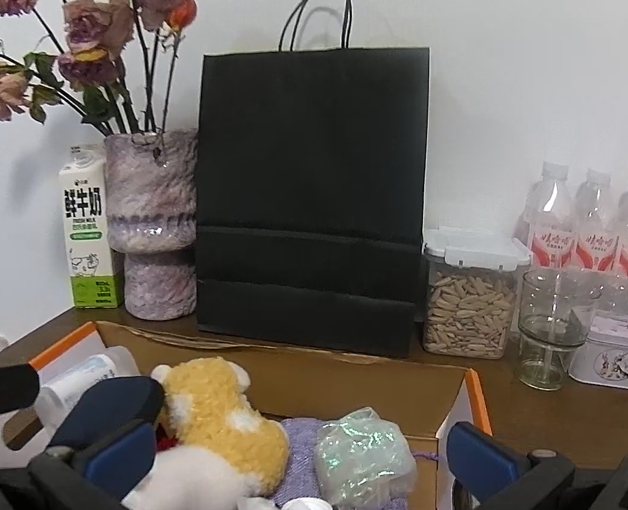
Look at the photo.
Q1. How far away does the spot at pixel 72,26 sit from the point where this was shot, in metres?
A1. 0.364 m.

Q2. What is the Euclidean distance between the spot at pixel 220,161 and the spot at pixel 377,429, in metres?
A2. The distance is about 0.339 m.

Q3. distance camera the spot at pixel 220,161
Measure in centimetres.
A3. Somewhere near 48.1 cm.

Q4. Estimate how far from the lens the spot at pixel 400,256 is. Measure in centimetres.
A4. That's 45.1 cm.

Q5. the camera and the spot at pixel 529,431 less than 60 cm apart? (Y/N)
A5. Y

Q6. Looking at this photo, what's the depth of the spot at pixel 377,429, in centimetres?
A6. Somewhere near 25.4 cm.

